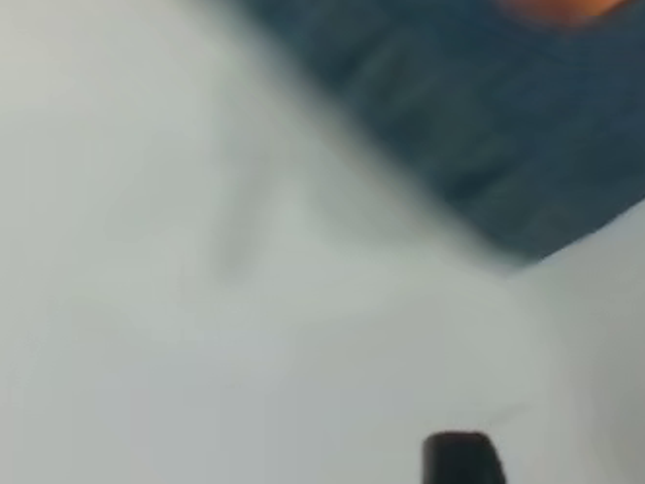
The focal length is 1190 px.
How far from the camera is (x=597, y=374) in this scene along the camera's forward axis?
25.5 cm

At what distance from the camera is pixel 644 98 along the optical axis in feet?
0.75

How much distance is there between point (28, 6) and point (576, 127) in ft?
0.38

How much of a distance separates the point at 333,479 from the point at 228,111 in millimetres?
90

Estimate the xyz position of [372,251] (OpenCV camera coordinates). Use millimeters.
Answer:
(11, 2, 254)

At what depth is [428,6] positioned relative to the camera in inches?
9.05

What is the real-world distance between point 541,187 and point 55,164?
0.10 metres

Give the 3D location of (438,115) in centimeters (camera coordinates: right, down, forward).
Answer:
(2.3, -2.5, 23.8)

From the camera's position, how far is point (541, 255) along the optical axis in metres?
0.25

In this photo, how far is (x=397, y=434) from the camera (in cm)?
26.9

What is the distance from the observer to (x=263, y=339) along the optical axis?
0.27m

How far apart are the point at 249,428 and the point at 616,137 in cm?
10.7

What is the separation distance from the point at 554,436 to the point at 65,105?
128 mm

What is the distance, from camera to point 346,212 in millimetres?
252

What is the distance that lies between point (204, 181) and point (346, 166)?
0.102 ft

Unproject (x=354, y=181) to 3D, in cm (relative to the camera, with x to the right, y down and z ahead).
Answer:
(0.7, -1.3, 24.9)

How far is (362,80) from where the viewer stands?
238 mm

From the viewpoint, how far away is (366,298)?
0.847ft
